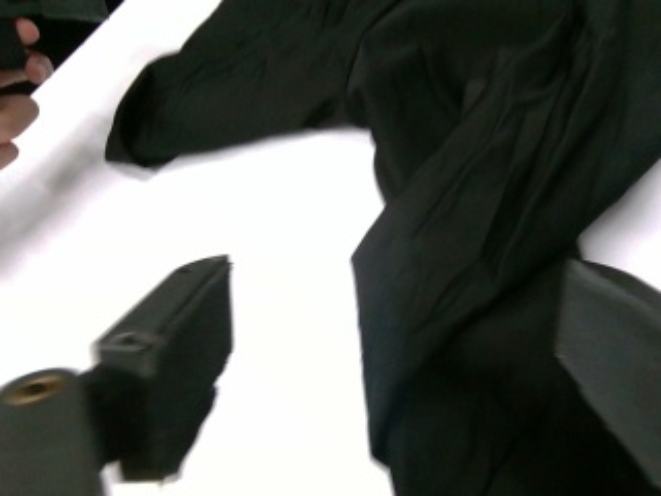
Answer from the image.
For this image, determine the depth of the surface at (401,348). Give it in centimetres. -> Roughly 15 cm from the viewpoint.
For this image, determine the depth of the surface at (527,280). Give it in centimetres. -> Roughly 14 cm from the viewpoint.
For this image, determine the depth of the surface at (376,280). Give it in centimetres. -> Roughly 17 cm from the viewpoint.
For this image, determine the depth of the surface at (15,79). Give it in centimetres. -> Roughly 30 cm from the viewpoint.
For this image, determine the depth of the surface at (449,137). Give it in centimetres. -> Roughly 18 cm from the viewpoint.
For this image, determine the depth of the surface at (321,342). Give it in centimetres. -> Roughly 17 cm from the viewpoint.
